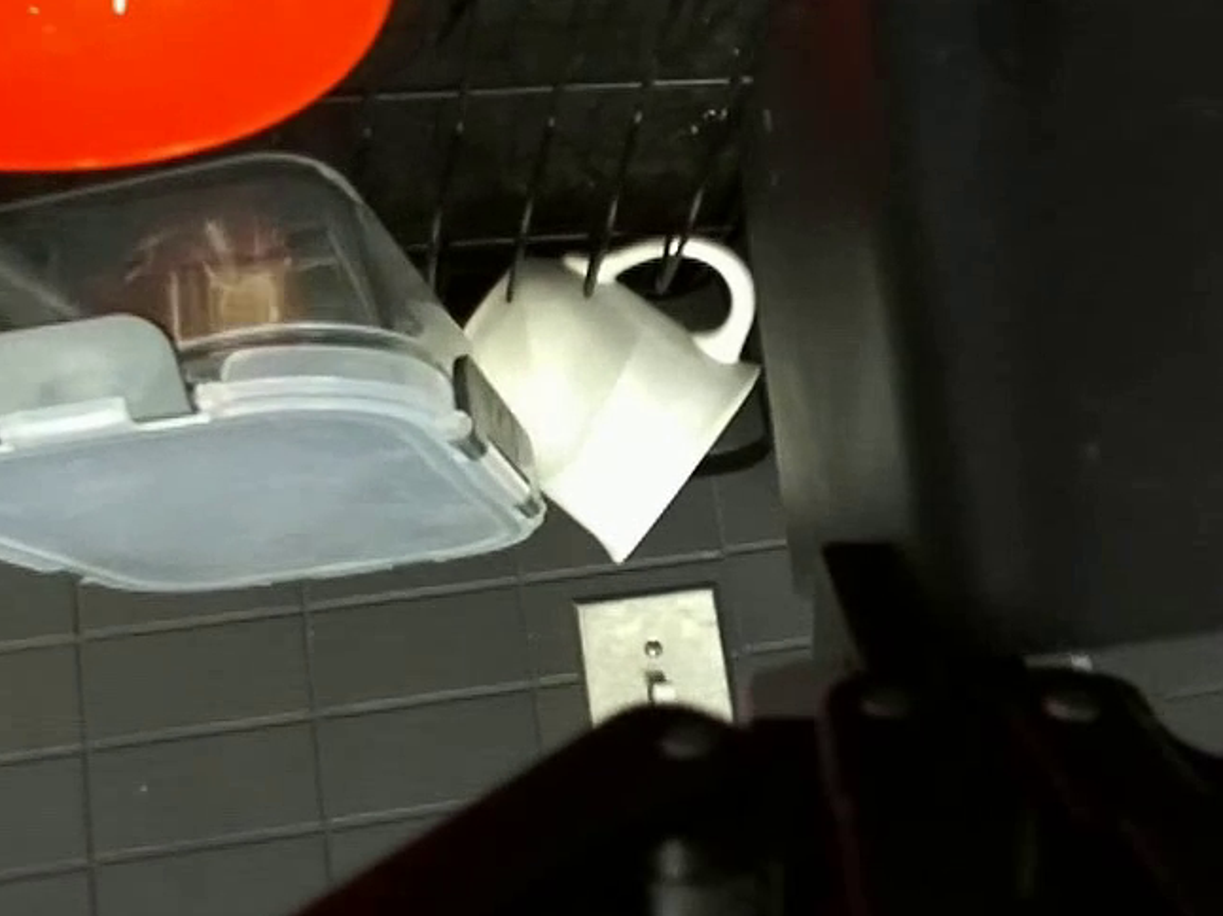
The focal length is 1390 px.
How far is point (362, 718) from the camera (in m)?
0.61
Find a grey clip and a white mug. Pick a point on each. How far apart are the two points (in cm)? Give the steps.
Grey clip: pixel (95, 358), depth ≈ 29.2 cm
White mug: pixel (625, 387), depth ≈ 49.4 cm
Difference in the image plane ≈ 10.8 cm
Depth difference = 49.4 - 29.2 = 20.2 cm
Distance = √(difference in the image plane² + depth difference²) = √(10.8² + 20.2²) = 22.9 cm
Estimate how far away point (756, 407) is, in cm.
54.8
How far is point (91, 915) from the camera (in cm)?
57.9
